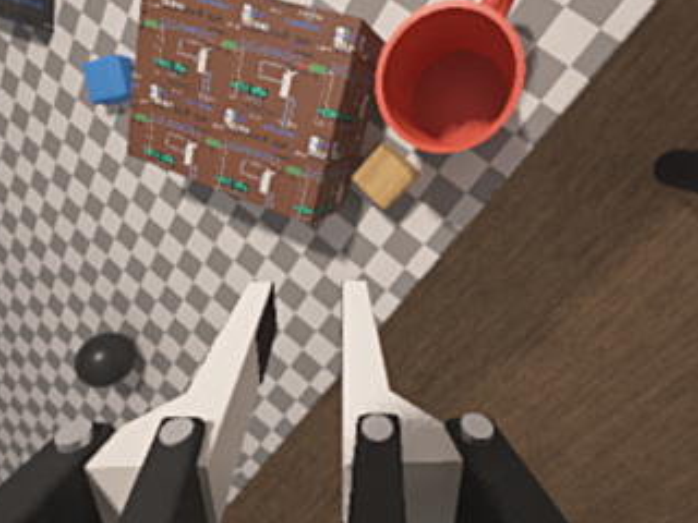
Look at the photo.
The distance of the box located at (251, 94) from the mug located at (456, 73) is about 14 centimeters.
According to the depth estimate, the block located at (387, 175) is 26 centimeters from the camera.
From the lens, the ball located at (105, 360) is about 40 centimeters away.
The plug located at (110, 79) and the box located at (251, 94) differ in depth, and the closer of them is the box.
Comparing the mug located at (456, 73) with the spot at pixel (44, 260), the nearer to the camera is the mug located at (456, 73).
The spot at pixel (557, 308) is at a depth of 106 centimeters.
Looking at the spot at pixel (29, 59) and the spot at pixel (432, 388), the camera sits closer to the spot at pixel (29, 59).
